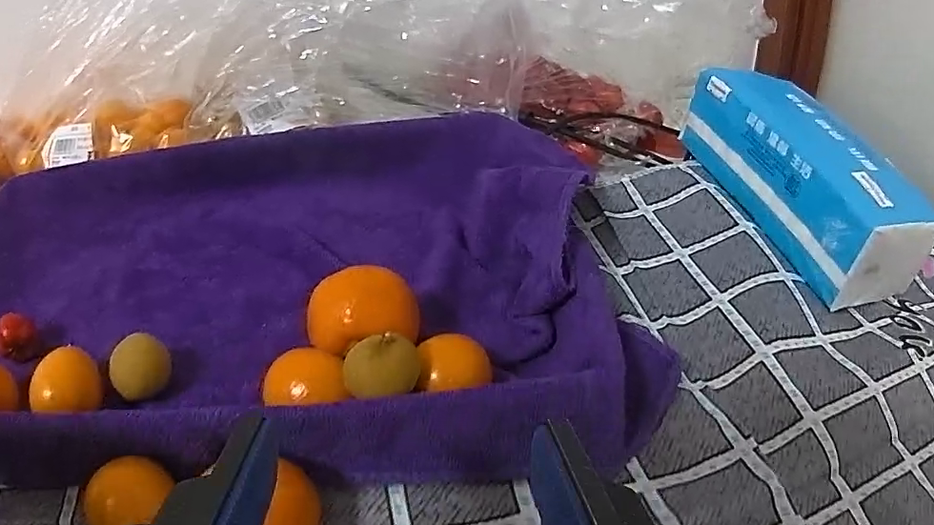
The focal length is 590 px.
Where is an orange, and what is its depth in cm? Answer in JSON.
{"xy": [363, 300], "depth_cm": 21.4}
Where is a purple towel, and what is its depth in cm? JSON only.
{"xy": [204, 245], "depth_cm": 30.7}
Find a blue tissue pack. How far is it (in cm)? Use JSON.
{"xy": [823, 197], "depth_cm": 22.8}
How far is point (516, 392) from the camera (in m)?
0.18
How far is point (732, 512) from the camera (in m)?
0.17
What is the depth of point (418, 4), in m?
0.31
